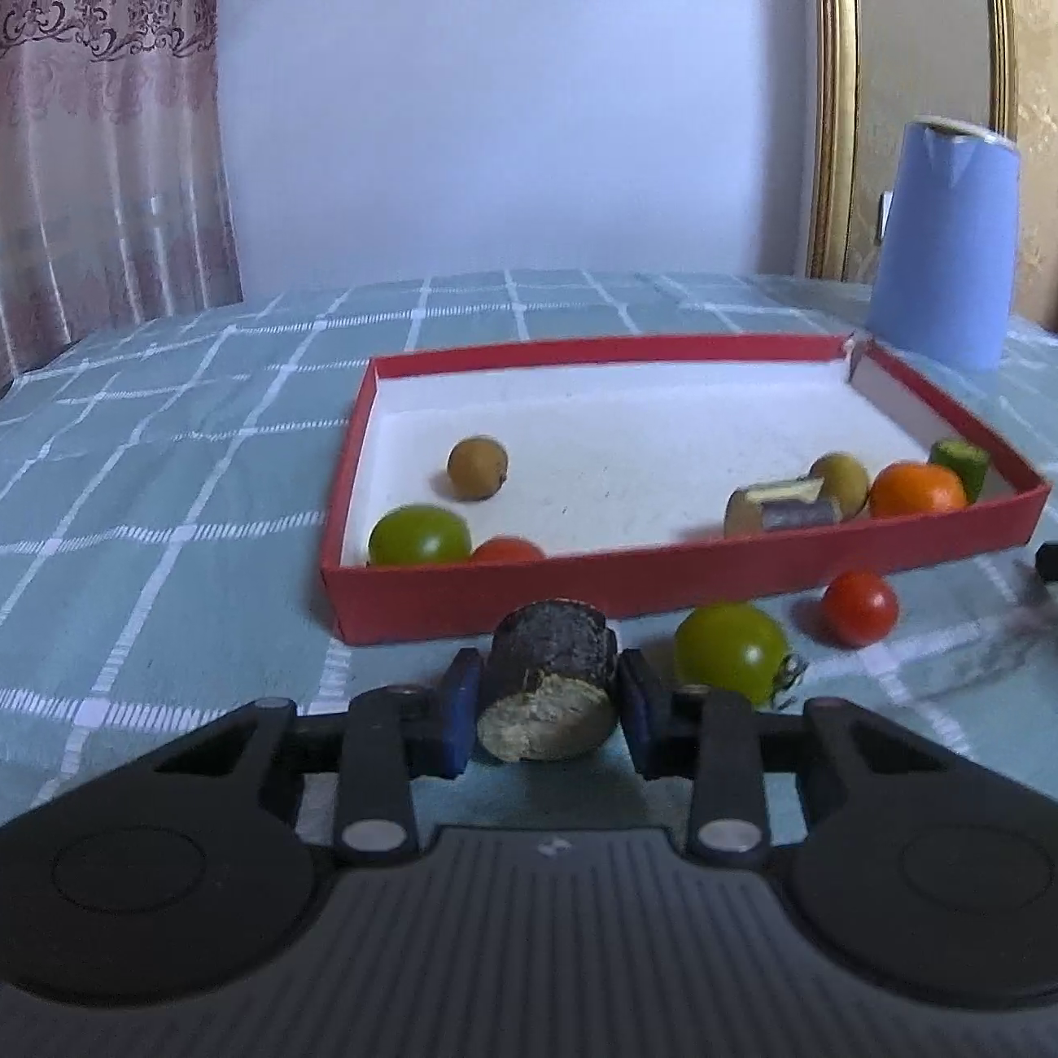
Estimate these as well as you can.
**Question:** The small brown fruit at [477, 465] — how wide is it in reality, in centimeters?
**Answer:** 2.6 centimeters.

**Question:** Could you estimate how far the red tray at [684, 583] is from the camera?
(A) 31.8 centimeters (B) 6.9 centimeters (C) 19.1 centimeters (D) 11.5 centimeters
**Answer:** C

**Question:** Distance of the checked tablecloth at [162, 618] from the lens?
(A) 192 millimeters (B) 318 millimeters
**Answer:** A

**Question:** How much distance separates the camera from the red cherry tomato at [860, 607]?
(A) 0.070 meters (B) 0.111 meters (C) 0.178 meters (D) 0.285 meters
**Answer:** C

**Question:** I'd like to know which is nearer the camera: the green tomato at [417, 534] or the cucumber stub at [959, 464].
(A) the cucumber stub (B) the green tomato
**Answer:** B

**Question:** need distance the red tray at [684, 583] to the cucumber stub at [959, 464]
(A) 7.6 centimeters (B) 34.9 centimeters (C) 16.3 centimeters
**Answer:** C

